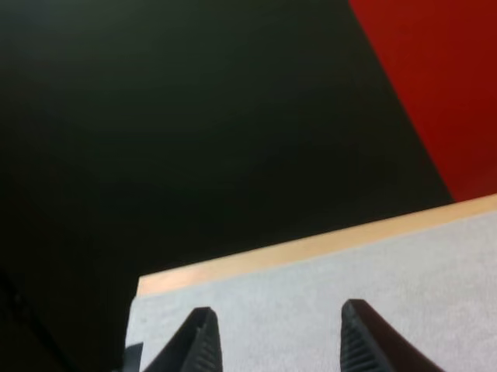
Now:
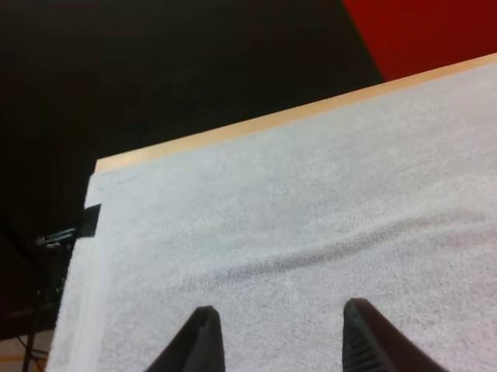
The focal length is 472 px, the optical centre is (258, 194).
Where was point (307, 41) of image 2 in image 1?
[359, 137]
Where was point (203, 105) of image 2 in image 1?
[248, 200]
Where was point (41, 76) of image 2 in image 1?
[84, 171]
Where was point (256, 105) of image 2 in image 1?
[302, 199]
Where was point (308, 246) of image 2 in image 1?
out of view
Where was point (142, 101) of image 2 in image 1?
[185, 196]
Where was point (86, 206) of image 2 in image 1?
[127, 344]
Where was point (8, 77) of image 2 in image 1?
[51, 172]
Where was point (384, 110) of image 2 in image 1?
[455, 244]
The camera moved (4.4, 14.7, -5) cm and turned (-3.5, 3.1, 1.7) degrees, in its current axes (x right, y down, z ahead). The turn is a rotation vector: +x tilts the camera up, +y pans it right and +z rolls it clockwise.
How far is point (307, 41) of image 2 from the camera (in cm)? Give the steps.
Same point in image 1: (359, 137)
Lens distortion: small
With the camera's turn undone = (359, 137) rotated by (3.5, -3.1, -1.7) degrees = (331, 106)
Parallax in y = 106 - 41 = 65 px
Pixels from centre = 106 - 194 = -88 px
Depth = (focal length · move down - pixels from centre · move ahead) / parallax = (472 · 14.7 - (-88) · (-5)) / 65 = (6938.4 - 440) / 65 = 6498.4 / 65 = 100.0 cm
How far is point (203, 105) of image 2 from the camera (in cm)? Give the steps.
Same point in image 1: (248, 200)
Lens distortion: small
With the camera's turn undone = (248, 200) rotated by (3.5, -3.1, -1.7) degrees = (222, 172)
Parallax in y = 172 - 105 = 67 px
Pixels from centre = 172 - 194 = -22 px
Depth = (focal length · move down - pixels from centre · move ahead) / parallax = (472 · 14.7 - (-22) · (-5)) / 67 = (6938.4 - 110) / 67 = 6828.4 / 67 = 101.9 cm
